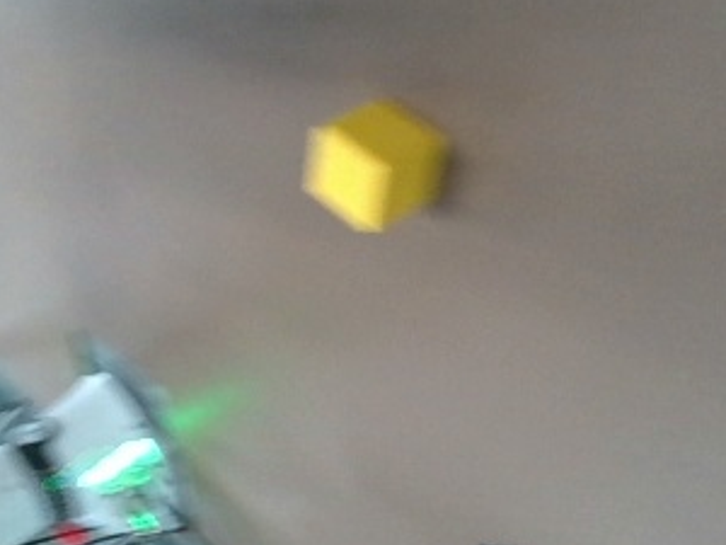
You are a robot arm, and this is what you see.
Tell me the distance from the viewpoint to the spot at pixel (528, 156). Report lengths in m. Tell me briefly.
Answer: About 0.489 m from the camera.
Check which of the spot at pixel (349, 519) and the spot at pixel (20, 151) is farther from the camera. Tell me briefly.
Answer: I think the spot at pixel (20, 151).
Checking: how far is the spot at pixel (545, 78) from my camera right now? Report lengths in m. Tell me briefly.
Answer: Roughly 0.459 m from the viewpoint.
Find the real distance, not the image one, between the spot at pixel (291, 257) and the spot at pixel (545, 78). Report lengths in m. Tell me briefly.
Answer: Somewhere around 0.297 m.
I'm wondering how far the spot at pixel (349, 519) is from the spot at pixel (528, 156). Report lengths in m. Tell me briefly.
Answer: About 0.449 m.
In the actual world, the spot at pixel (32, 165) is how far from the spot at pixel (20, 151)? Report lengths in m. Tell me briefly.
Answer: approx 0.025 m
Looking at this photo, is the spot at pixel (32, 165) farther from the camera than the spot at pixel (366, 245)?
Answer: yes
